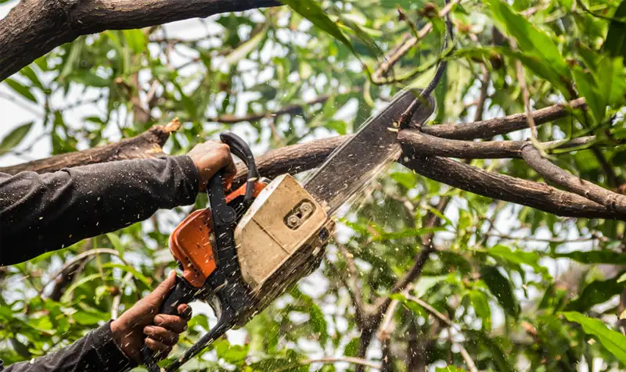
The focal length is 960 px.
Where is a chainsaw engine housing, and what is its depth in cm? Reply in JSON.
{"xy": [278, 230], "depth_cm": 176.9}
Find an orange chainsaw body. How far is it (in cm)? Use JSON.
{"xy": [199, 241], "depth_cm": 178.6}
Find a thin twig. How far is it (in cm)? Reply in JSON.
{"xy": [542, 239], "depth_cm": 240.2}
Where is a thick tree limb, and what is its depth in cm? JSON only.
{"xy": [473, 148], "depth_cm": 172.9}
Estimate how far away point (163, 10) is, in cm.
174.4
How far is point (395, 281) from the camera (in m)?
2.42
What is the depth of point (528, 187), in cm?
174.5
